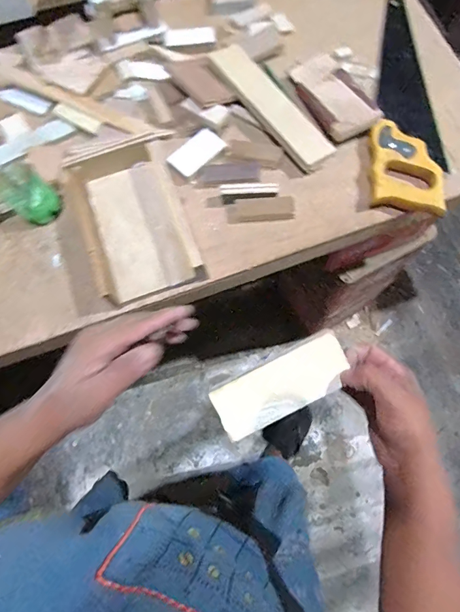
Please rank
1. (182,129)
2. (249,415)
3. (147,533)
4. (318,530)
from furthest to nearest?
(318,530)
(182,129)
(249,415)
(147,533)

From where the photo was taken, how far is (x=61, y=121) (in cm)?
58.0

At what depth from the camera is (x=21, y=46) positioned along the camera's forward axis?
61.8 cm

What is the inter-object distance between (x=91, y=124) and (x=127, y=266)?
246 millimetres

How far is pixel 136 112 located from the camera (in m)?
0.572

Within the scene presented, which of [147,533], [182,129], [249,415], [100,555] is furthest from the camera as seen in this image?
[182,129]

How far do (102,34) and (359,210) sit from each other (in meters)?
0.497

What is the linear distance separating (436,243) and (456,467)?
2.442 feet

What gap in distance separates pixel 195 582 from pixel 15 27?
31.99 inches

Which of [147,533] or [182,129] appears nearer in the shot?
[147,533]

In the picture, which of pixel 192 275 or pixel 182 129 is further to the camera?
pixel 182 129

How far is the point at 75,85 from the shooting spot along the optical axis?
23.06 inches

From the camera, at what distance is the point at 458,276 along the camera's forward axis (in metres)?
1.308

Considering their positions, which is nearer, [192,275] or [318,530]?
[192,275]

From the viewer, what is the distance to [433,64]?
0.587 m

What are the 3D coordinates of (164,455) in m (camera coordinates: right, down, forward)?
(-0.201, 0.465, 1.178)

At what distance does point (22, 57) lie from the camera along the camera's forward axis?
0.611m

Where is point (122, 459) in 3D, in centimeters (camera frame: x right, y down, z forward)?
(-33.2, 47.3, 117.4)

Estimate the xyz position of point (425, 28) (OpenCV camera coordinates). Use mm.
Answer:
(312, -444, 608)

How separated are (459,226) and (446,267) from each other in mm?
164

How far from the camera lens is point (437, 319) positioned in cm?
129.7

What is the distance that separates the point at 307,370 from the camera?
35.6 cm

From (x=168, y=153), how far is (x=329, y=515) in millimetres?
1073
